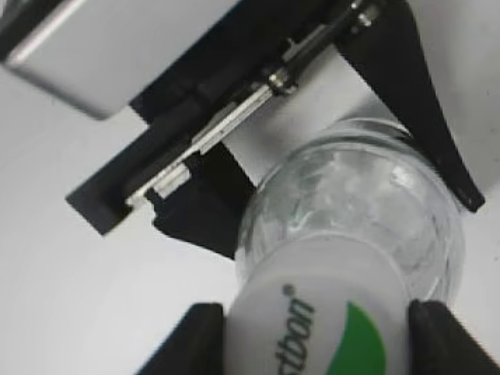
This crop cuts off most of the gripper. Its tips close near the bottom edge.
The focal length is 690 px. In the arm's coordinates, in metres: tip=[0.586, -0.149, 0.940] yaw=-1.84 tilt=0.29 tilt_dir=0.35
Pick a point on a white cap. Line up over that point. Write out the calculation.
White cap: at (315, 358)
Going straight down, the gripper lands at: (319, 358)
Gap right in the image ≈ 0.002 m
Gap up in the image ≈ 0.008 m
Image right, in the arm's axes = (cos(yaw), sin(yaw)) = (cos(-1.84), sin(-1.84)) = (-0.266, -0.964)
Image up, in the arm's axes = (-sin(yaw), cos(yaw)) = (0.964, -0.266)
Move = gap right × image right + gap up × image up = 0.002 × (-0.266, -0.964) + 0.008 × (0.964, -0.266) = (0.007, -0.004) m
New position = tip + move = (0.586, -0.149) + (0.007, -0.004) = (0.593, -0.153) m
Distance to move = √(0.007² + (-0.004)²) = 0.008 m
Lined up to begin with (within 0.02 m)? 0.008 < 0.02, so yes
